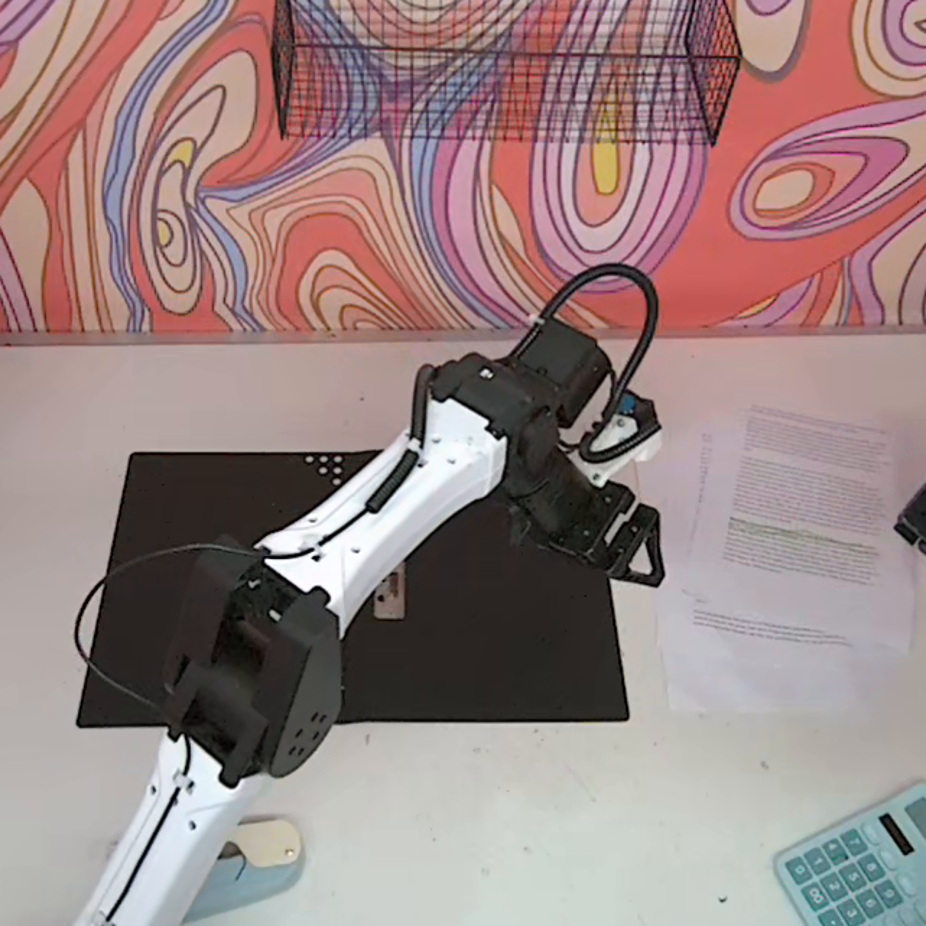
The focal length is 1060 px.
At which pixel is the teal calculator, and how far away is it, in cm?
(893, 889), 82.3 cm
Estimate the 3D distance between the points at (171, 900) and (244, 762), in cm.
10.0
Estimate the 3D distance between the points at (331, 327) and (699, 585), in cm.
52.7
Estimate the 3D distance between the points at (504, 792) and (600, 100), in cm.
66.7
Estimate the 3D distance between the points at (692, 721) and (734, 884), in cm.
14.3
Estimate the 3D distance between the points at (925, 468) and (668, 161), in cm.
42.6
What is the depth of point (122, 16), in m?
0.982
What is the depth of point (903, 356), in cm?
125.1
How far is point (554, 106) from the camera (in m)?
1.066
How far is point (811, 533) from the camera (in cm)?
106.4
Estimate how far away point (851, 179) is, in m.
1.139
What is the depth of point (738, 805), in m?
0.882
